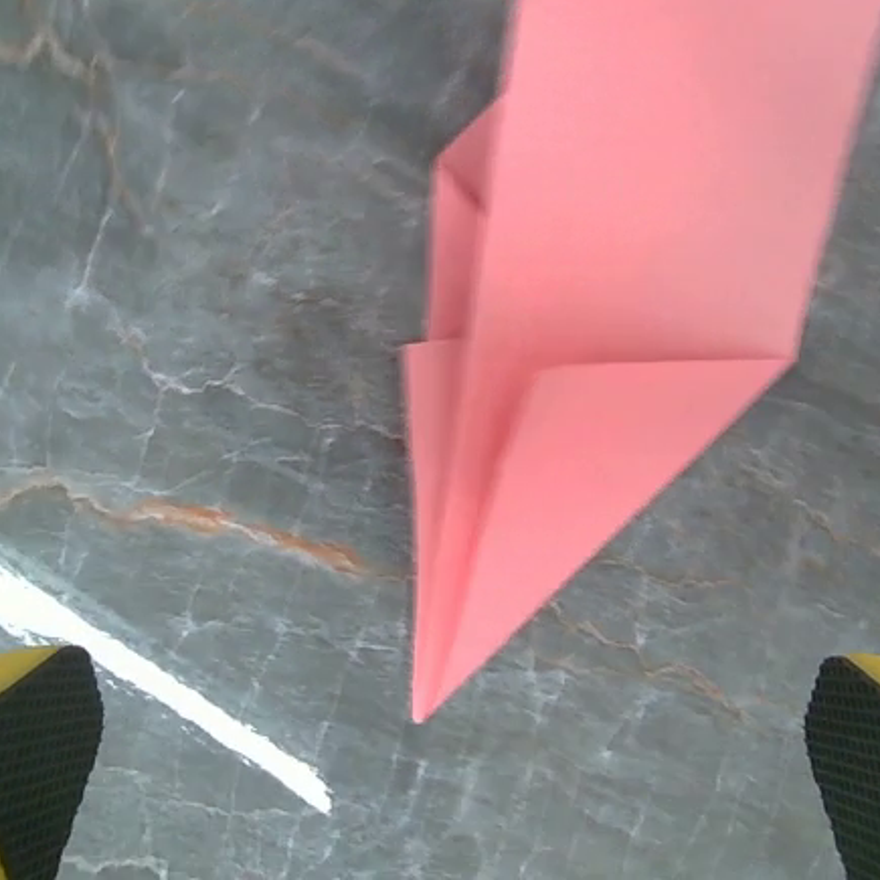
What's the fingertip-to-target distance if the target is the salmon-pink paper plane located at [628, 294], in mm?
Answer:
118 mm, roughly.
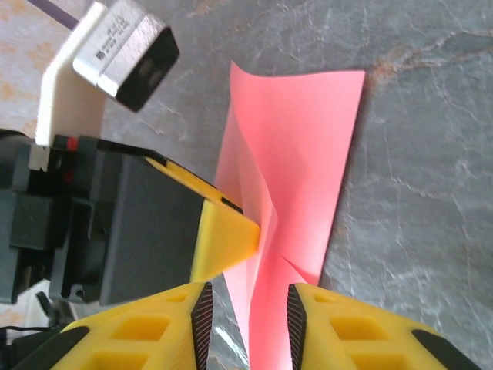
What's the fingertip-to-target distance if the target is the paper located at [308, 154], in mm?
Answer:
85 mm, roughly.
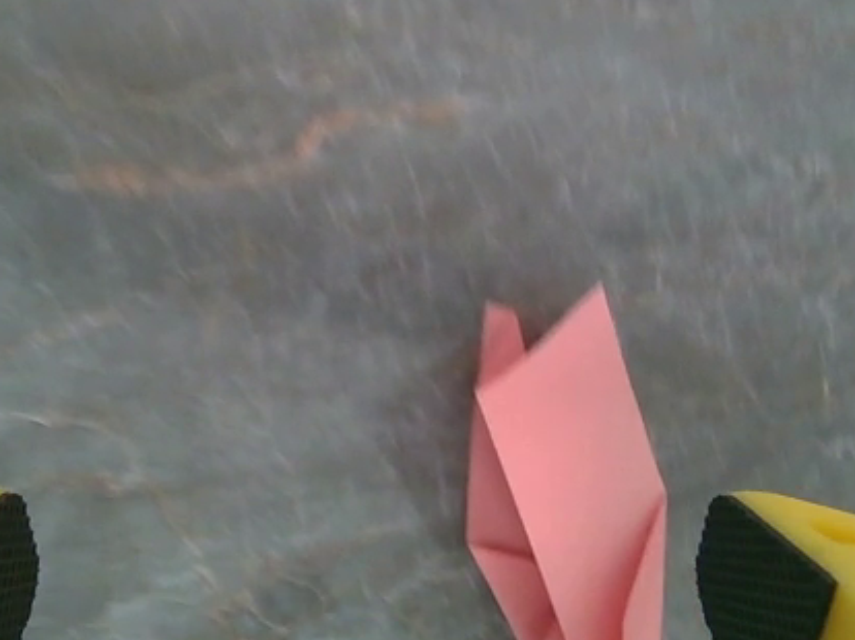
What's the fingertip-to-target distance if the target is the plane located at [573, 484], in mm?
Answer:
259 mm, roughly.
